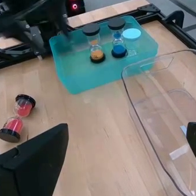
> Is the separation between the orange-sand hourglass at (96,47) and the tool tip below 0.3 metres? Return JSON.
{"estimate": false}
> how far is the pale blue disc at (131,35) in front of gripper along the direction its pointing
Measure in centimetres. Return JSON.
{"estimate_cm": 37.6}
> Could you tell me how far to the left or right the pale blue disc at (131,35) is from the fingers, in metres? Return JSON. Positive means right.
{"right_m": 0.034}
